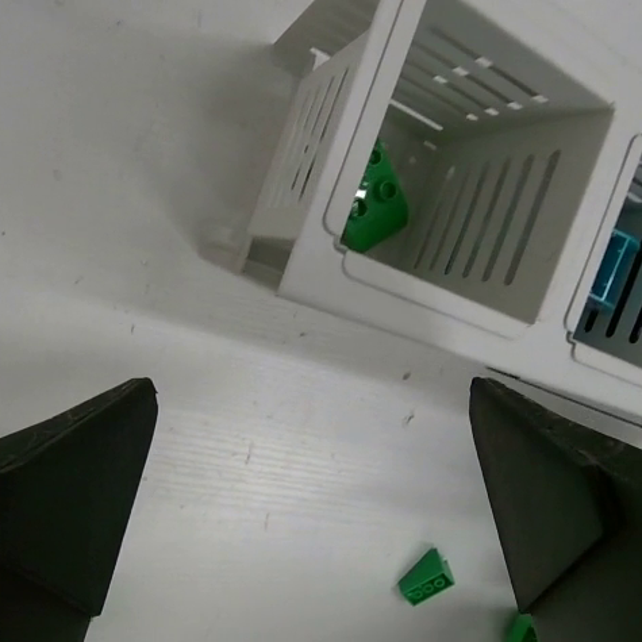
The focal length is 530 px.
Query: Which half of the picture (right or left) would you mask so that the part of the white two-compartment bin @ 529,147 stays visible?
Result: left
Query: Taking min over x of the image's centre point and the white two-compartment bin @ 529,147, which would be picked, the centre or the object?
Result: the centre
